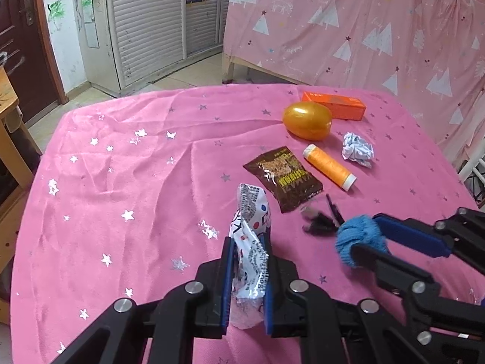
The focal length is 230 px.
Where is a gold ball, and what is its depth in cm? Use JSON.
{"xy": [308, 121], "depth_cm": 22.2}
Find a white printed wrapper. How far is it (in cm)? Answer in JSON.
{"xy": [252, 219], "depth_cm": 11.6}
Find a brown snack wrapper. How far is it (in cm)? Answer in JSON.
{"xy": [283, 175], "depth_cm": 19.2}
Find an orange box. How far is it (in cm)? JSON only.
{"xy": [343, 107], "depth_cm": 27.3}
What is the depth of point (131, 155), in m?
0.208
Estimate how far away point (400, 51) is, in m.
0.996
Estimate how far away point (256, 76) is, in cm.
175.5
